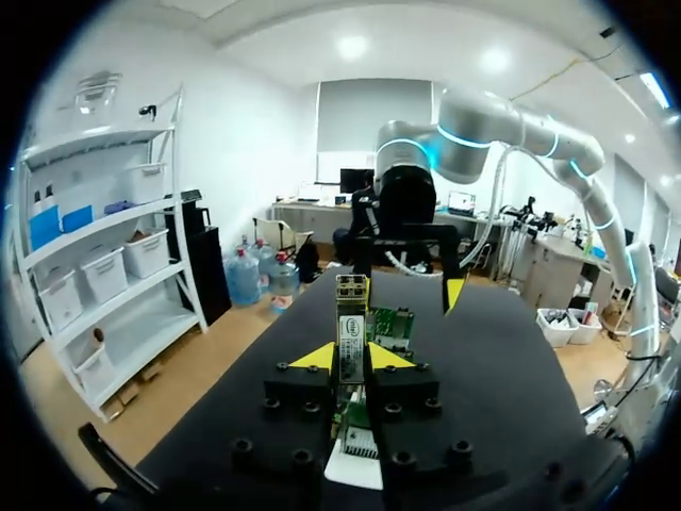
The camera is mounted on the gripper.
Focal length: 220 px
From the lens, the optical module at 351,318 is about 10.3 centimeters away.
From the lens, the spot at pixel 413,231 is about 27.1 centimeters away.
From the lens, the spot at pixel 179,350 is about 112.7 centimeters away.
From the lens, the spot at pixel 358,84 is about 249.6 centimeters away.
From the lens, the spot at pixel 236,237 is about 224.4 centimeters away.
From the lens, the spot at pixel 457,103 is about 24.8 centimeters away.
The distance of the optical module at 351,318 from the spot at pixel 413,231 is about 19.6 centimeters.
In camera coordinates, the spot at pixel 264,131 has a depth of 227.5 centimeters.
